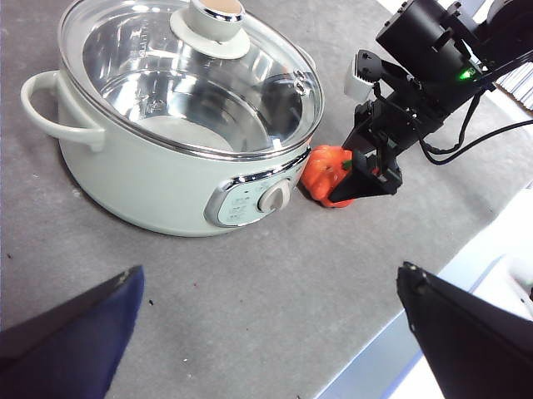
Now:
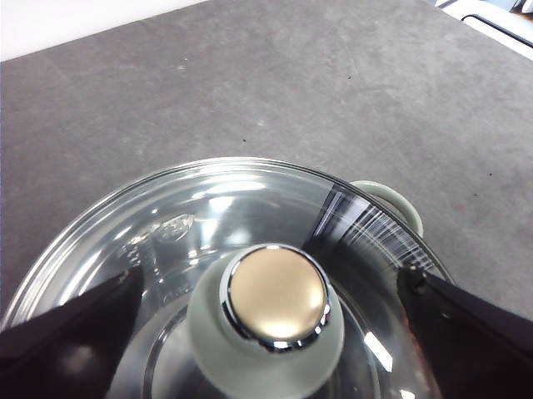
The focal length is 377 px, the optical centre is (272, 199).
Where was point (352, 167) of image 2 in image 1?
hidden
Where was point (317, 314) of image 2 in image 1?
[237, 12]
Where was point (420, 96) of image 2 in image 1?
hidden
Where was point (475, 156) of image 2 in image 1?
hidden
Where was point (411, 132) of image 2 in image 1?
[342, 74]
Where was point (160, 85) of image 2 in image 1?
out of view
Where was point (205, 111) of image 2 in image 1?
hidden
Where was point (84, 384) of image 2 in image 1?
on the gripper
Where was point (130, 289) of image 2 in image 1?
on the gripper
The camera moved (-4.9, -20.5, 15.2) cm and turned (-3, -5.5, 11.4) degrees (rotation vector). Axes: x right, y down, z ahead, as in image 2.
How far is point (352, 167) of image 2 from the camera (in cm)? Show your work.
Same point in image 1: hidden, so can't triangulate
Depth by eye ≈ 47.2 cm
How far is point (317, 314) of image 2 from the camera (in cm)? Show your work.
Same point in image 1: (237, 12)
Lens distortion: small
Corrected for the turn = (237, 12) rotated by (3, 5.5, -11.4) degrees = (234, -4)
Disparity in y = -4 − 314 = -318 px
Pixels from centre = -4 − 199 = -203 px
Depth = (focal length × move down − pixels from centre × move ahead) ÷ disparity = (377 × (-20.5) − (-203) × 15.2) ÷ (-318) = (-7728.5 − (-3085.6)) ÷ (-318) = -4642.9 ÷ (-318) = 14.6 cm
